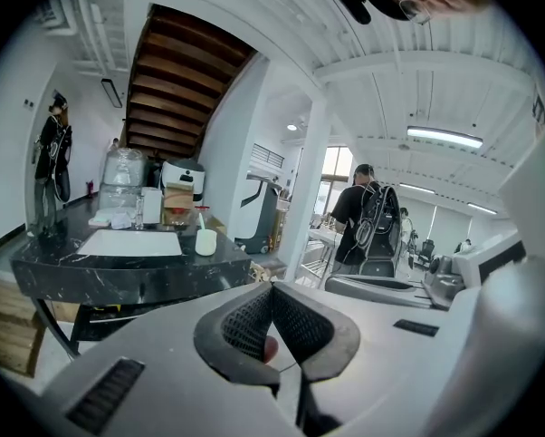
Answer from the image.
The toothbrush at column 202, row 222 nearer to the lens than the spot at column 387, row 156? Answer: Yes.
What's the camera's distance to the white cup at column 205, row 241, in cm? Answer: Estimated at 54.4 centimeters.
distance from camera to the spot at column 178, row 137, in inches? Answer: 75.0 inches, roughly.
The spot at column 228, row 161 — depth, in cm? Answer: Somewhere near 140.3 centimeters.
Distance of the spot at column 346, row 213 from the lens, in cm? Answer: 101.0 centimeters from the camera.
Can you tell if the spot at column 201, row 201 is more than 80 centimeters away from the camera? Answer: Yes.
